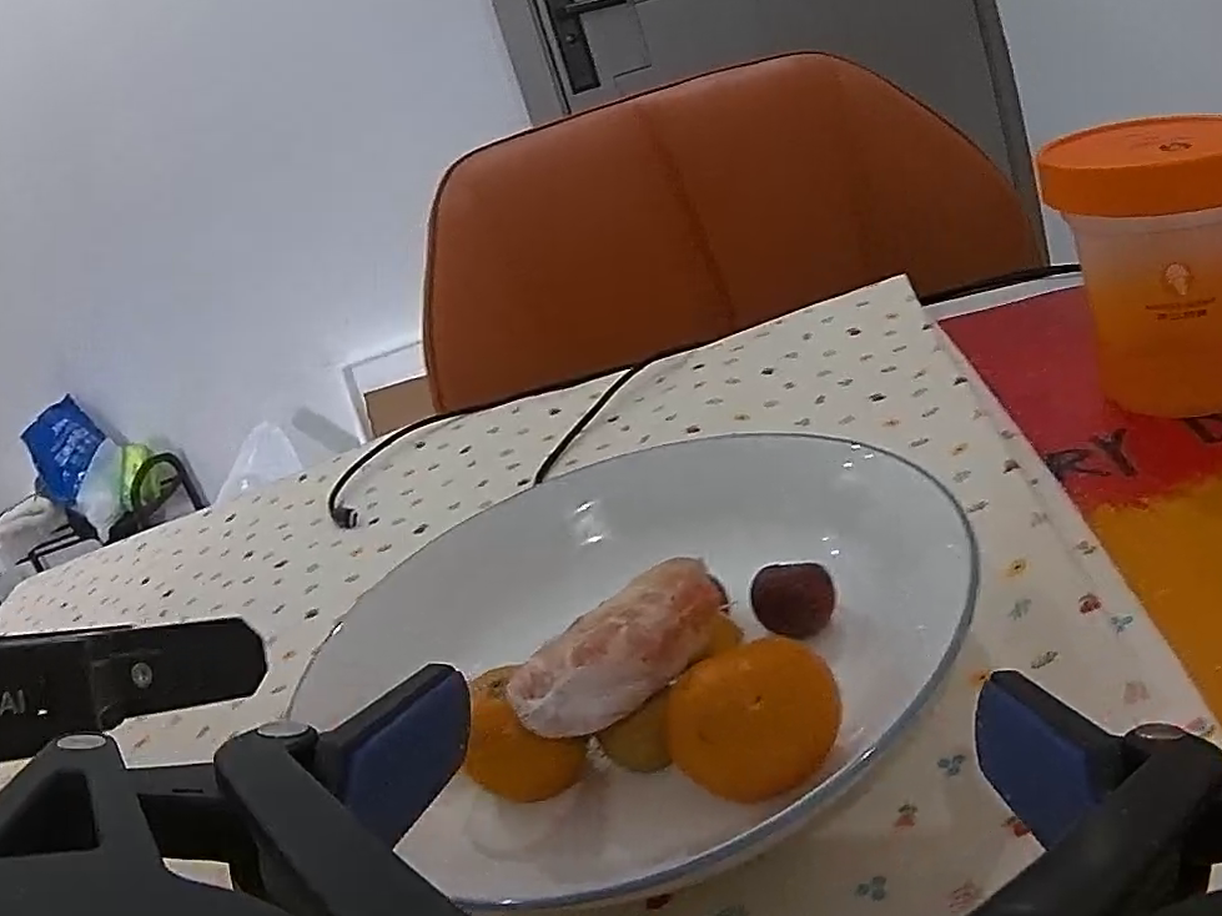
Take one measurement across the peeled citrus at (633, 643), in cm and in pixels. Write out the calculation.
Real size ≈ 6.5 cm
Endpoints: (525, 726), (718, 579)
Size in the image = √((718 - 525)² + (726 - 579)²) = 243 px
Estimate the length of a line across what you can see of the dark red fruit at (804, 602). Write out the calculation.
Real size ≈ 2.6 cm
Endpoints: (749, 602), (836, 602)
Size in the image = 836 - 749 = 87 px
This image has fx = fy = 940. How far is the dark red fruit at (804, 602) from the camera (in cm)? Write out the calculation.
Depth = focal length × real size / size in the image = 940 × 2.6 / 87 = 28.1 cm
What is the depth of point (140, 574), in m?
0.522
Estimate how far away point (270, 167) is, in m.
1.649
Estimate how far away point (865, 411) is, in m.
0.434
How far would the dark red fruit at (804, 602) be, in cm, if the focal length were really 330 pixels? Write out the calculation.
Depth = focal length × real size / size in the image = 330 × 2.6 / 87 = 9.9 cm
